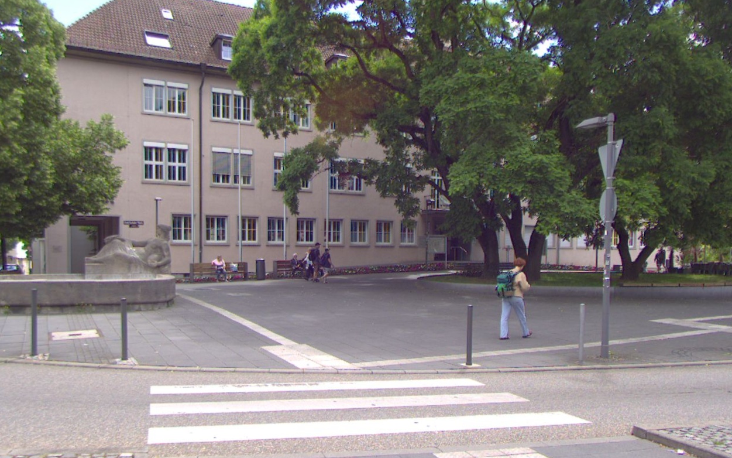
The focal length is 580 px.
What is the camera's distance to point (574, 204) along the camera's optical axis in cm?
1715

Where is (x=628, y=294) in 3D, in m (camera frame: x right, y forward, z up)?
(8.58, 19.66, -2.10)

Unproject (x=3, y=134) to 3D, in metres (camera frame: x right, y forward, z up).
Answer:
(-12.26, 18.79, 3.06)

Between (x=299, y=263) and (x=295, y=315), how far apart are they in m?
16.8

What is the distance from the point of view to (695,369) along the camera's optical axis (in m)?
9.01

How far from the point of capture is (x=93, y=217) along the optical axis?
4106cm

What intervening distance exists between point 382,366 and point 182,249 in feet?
84.4

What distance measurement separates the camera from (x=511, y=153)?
16886mm

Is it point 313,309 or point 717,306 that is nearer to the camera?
point 313,309

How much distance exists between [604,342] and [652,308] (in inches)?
229

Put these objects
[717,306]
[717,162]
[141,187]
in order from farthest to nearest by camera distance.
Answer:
[141,187], [717,162], [717,306]

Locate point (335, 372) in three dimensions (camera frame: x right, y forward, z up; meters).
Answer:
(-0.44, 8.00, -1.95)

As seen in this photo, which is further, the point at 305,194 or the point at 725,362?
the point at 305,194

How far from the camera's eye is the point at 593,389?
24.1ft

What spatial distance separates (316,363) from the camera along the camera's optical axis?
8.36m

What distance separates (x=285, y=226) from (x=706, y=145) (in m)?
22.5

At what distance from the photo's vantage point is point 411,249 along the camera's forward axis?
39762 millimetres

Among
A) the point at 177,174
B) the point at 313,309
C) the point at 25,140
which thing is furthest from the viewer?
the point at 177,174

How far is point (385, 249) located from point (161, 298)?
25.3 m

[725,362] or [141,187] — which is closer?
[725,362]

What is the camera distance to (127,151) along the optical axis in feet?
100.0

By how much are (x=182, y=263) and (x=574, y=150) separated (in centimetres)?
2073

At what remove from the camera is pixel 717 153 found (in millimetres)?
18358
